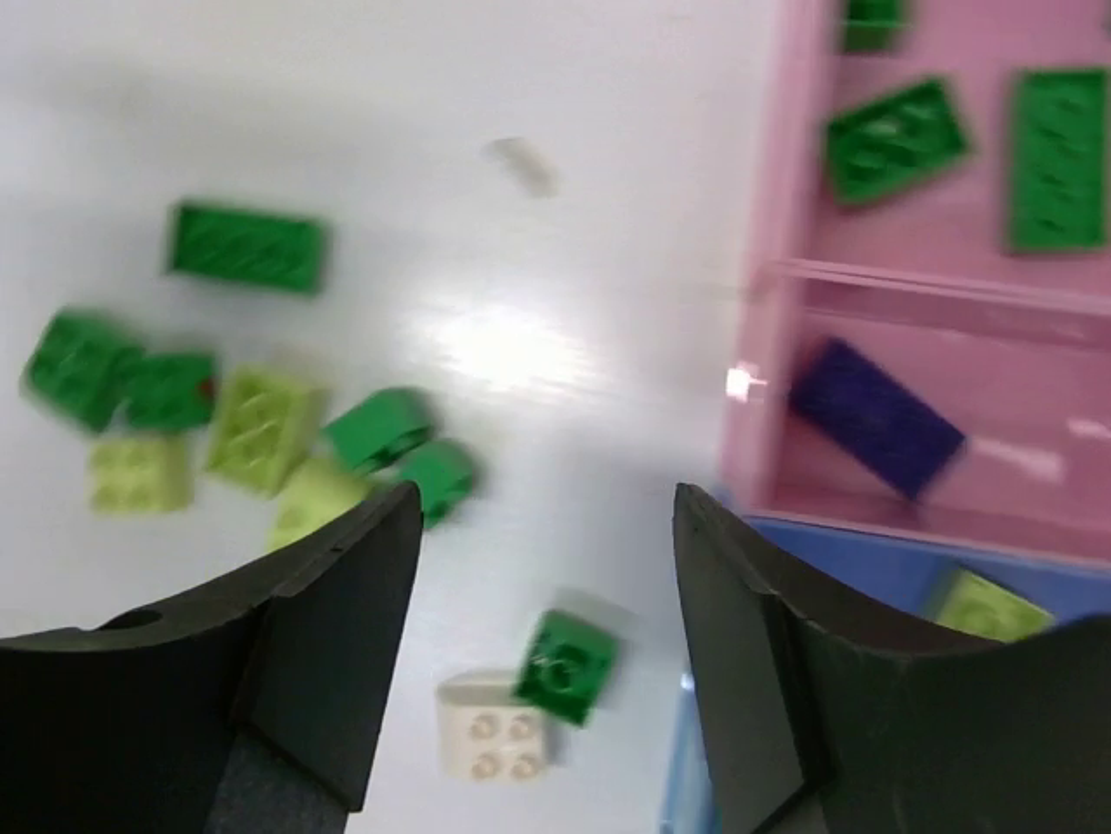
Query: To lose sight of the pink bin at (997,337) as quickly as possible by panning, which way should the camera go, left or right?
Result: Left
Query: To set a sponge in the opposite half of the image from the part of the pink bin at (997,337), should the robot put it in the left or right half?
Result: Left
